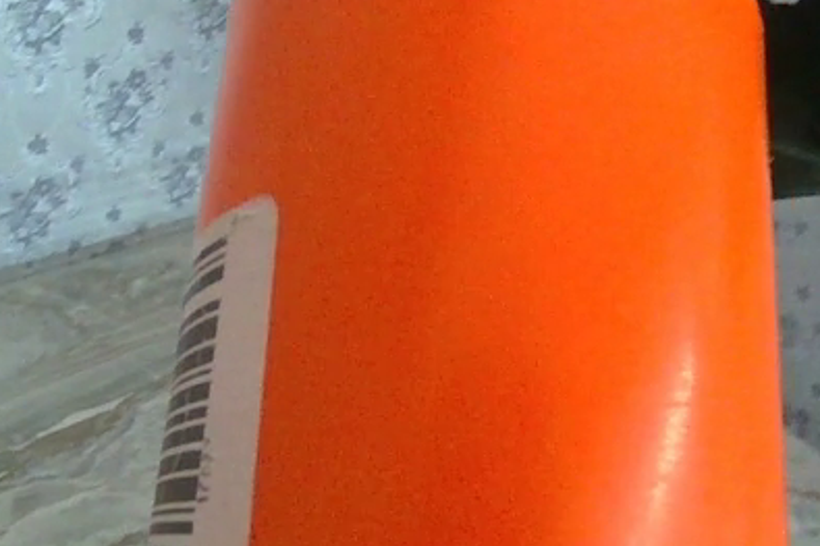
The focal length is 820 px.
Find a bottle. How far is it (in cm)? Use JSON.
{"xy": [488, 333], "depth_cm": 5.2}
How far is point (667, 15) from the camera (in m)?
0.060
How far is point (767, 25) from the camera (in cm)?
18.6
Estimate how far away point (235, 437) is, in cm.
5.6
